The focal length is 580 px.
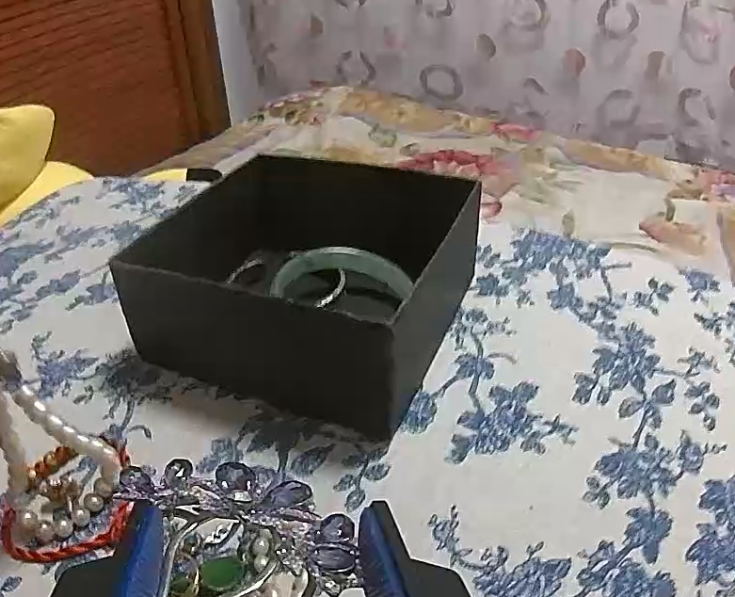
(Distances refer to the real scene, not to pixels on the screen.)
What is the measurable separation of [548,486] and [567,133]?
6.653 feet

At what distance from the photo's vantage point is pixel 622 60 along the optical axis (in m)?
1.762

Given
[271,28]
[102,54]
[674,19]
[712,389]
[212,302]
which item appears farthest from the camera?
[271,28]

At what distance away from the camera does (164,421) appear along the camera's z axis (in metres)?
0.227

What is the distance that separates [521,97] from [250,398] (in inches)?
78.89

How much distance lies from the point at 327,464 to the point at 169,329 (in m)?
0.088

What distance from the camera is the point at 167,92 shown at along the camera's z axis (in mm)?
1260

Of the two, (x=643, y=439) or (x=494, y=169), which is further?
(x=494, y=169)

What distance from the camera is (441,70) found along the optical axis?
2.022 metres

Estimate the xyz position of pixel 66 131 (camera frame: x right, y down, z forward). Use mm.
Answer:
(-568, -346, 992)

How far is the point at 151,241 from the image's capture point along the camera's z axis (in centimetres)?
24.9

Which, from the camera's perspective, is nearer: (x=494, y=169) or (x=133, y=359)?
(x=133, y=359)

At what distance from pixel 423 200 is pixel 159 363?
15.2 centimetres

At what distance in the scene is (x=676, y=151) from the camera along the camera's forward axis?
184.5 centimetres

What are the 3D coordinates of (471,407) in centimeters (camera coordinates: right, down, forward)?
(4.3, 4.3, 23.3)

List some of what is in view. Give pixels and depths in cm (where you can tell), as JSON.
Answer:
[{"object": "green bangle", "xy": [340, 285]}, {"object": "blue-flowered cloth", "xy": [688, 492], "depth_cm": 19.2}, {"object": "black box", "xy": [297, 314], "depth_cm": 19.7}, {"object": "red cord bracelet", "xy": [54, 554]}]

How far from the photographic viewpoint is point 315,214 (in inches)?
12.54

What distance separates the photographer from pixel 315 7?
2.030 metres
